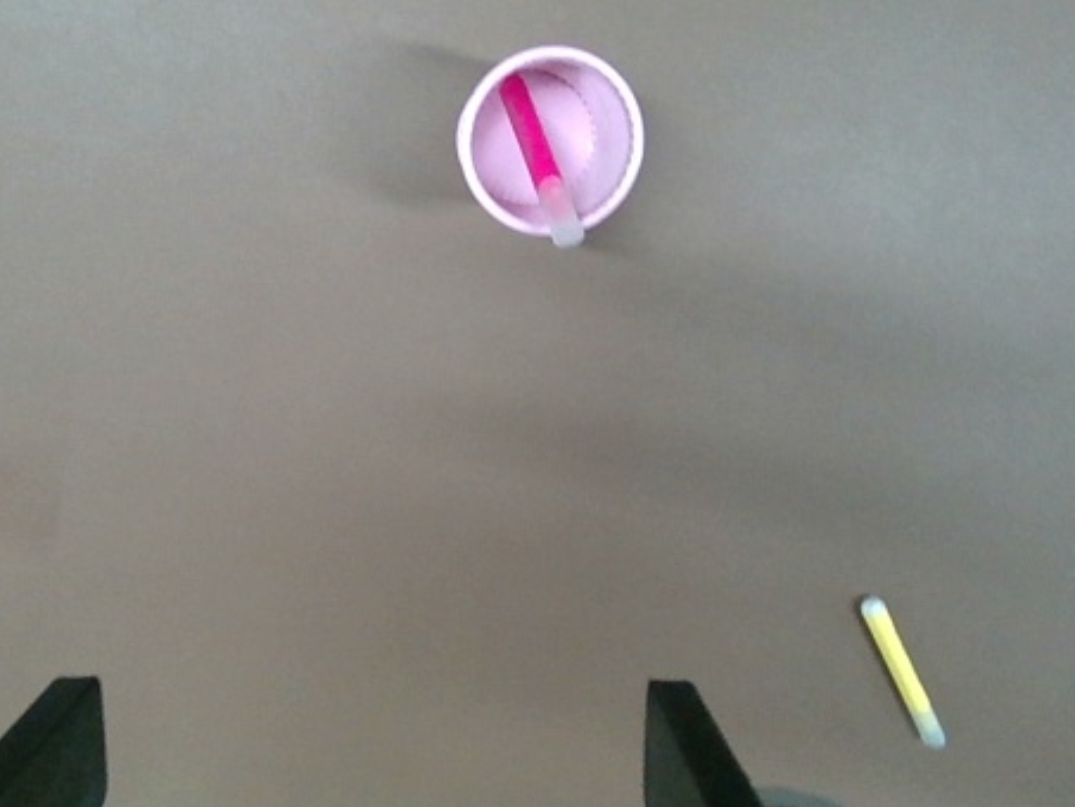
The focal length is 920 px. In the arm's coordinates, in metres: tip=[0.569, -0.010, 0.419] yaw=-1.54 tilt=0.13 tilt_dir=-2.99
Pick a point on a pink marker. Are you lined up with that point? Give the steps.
Pink marker: at (565, 231)
Spot straight below the gripper: (406, 348)
Offset right in the image ≈ 0.081 m
Offset up in the image ≈ 0.075 m
Image right, in the arm's axes = (cos(yaw), sin(yaw)) = (cos(-1.54), sin(-1.54)) = (0.031, -1.000)
Image up, in the arm's axes = (-sin(yaw), cos(yaw)) = (1.000, 0.031)
Move = offset right · image right + offset up · image up = 0.081 · (0.031, -1.000) + 0.075 · (1.000, 0.031) = (0.078, -0.079) m
Target = tip + move = (0.569, -0.010) + (0.078, -0.079) = (0.647, -0.089) m
Length of the move = √(0.078² + (-0.079)²) = 0.111 m
Lined up (within 0.02 m)? 0.111 ≥ 0.02, so no
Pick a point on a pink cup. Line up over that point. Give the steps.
Pink cup: at (599, 179)
Spot straight below the gripper: (406, 348)
Offset right in the image ≈ 0.108 m
Offset up in the image ≈ 0.101 m
Image right, in the arm's axes = (cos(yaw), sin(yaw)) = (cos(-1.54), sin(-1.54)) = (0.031, -1.000)
Image up, in the arm's axes = (-sin(yaw), cos(yaw)) = (1.000, 0.031)
Move = offset right · image right + offset up · image up = 0.108 · (0.031, -1.000) + 0.101 · (1.000, 0.031) = (0.104, -0.105) m
Target = tip + move = (0.569, -0.010) + (0.104, -0.105) = (0.673, -0.115) m
Length of the move = √(0.104² + (-0.105)²) = 0.148 m
Already lined up (within 0.02 m)? 0.148 ≥ 0.02, so no
